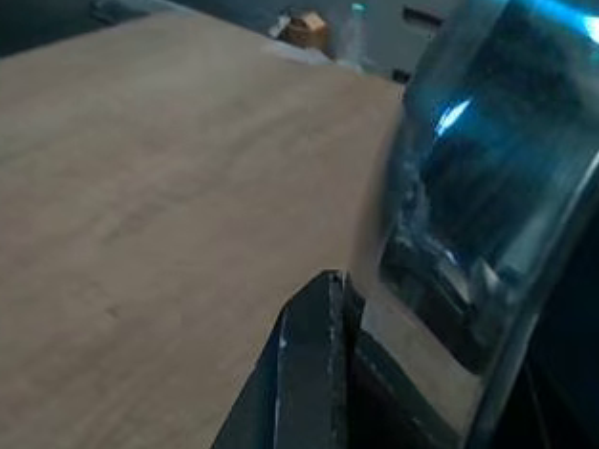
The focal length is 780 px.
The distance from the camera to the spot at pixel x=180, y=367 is 13.5 inches.
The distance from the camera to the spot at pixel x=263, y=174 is 19.1 inches.
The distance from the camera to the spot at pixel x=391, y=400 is 3.0 inches.
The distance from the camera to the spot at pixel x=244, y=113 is 21.9 inches.
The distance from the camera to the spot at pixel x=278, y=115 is 22.1 inches.
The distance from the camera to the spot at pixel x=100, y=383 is 13.0 inches.
